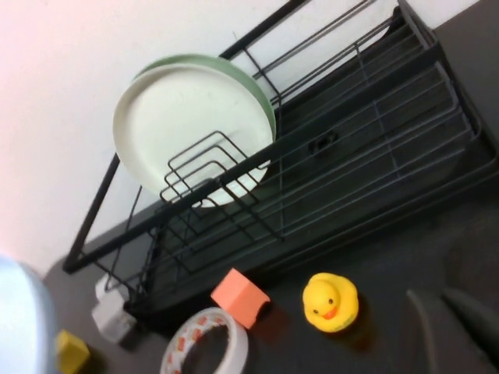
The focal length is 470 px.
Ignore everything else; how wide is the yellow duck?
45 millimeters
